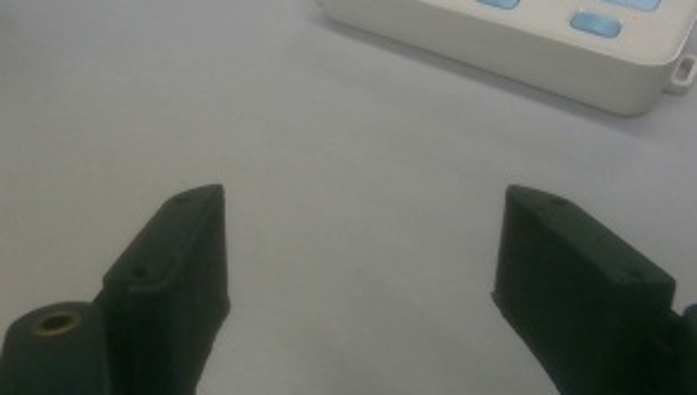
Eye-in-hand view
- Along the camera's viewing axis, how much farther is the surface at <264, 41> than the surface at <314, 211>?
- It's 6.6 centimetres farther away.
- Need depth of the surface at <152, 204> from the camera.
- 21.4 centimetres, roughly.
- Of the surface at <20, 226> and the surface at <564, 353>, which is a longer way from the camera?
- The surface at <20, 226> sits farther back.
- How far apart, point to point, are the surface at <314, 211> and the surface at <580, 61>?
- 12.3 centimetres or so.
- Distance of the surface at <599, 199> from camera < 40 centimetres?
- yes
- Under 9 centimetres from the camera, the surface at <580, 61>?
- no
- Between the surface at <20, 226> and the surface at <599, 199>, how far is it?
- It comes to 23.5 centimetres.
